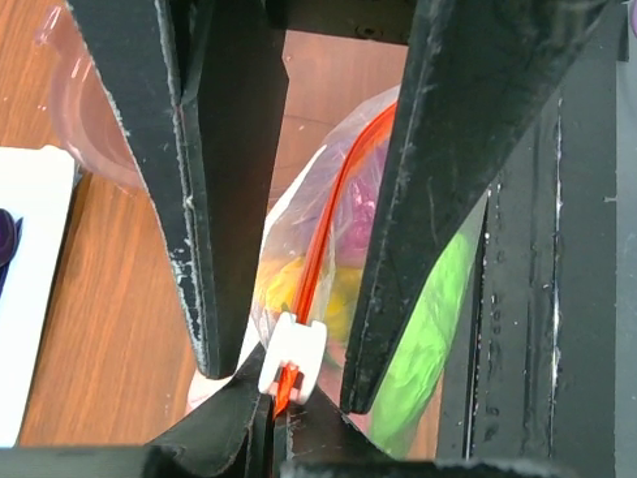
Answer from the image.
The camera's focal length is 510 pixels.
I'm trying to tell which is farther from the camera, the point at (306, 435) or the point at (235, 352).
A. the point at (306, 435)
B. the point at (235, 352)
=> B
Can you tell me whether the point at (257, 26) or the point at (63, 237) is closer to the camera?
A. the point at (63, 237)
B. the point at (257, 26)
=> B
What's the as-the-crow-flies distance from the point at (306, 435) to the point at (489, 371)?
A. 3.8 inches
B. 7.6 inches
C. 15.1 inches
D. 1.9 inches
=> C
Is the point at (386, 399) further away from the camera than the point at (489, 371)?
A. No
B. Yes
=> A
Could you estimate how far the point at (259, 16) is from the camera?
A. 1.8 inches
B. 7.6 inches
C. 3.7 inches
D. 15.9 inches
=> C
